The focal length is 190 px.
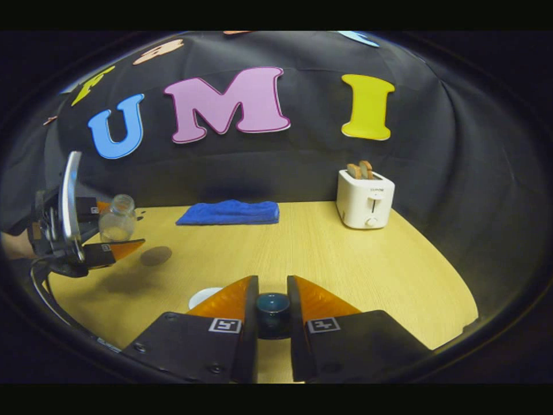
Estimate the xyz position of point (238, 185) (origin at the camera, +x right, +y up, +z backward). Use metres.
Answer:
(-0.139, 0.090, -0.656)

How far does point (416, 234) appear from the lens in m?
0.434

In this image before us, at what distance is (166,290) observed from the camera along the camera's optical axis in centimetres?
31.0

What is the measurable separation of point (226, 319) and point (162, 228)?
2.112ft

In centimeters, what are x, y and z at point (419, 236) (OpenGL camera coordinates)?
(42.6, -9.4, -42.3)

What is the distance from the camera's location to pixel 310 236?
0.499 meters

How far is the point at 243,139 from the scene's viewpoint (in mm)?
554

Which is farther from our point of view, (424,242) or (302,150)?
(302,150)

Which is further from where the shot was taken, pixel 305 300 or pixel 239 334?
pixel 305 300

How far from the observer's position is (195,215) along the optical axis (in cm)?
62.4

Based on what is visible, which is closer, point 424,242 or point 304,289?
point 304,289

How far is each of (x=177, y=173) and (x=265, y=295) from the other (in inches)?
26.16

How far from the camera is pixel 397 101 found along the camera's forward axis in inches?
17.01

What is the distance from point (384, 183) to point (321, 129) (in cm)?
27.0

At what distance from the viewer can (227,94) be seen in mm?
457

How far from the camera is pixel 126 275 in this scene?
33.6cm

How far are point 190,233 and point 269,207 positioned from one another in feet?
0.931

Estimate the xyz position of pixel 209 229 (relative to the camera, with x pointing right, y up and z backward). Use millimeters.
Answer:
(-216, -79, -568)

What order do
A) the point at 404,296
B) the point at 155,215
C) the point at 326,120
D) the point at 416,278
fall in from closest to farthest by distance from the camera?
1. the point at 404,296
2. the point at 416,278
3. the point at 326,120
4. the point at 155,215

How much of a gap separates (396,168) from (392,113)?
23.6cm

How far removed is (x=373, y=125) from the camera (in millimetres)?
500

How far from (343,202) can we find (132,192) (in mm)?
867

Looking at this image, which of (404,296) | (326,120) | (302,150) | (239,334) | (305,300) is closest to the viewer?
(239,334)
